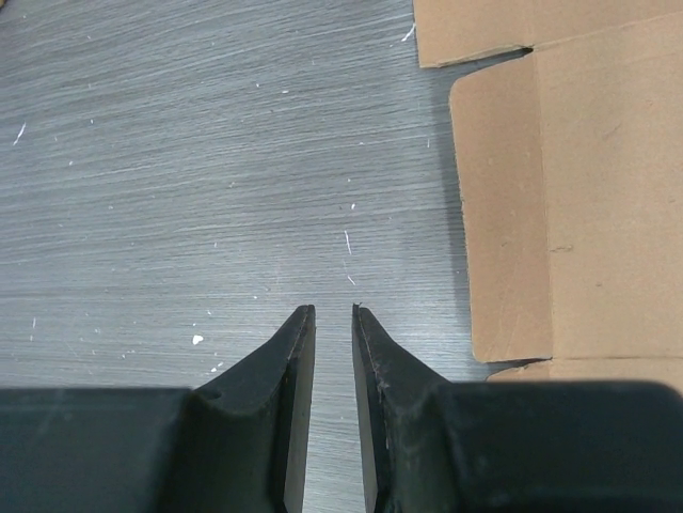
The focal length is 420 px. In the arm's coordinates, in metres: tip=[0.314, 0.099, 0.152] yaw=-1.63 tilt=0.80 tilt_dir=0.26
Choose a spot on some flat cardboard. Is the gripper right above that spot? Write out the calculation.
Flat cardboard: pixel (576, 192)
Going straight down, the gripper lands at: (396, 263)
Offset right in the image ≈ 0.103 m
Offset up in the image ≈ 0.046 m
Image right, in the arm's axes = (cos(yaw), sin(yaw)) = (cos(-1.63), sin(-1.63)) = (-0.059, -0.998)
Image up, in the arm's axes = (-sin(yaw), cos(yaw)) = (0.998, -0.059)
Move = offset right * image right + offset up * image up = 0.103 * (-0.059, -0.998) + 0.046 * (0.998, -0.059) = (0.040, -0.106) m
Target = tip + move = (0.314, 0.099) + (0.040, -0.106) = (0.354, -0.007) m
Length of the move = sqrt(0.040^2 + (-0.106)^2) = 0.113 m
Lined up (within 0.02 m)? 0.113 >= 0.02, so no
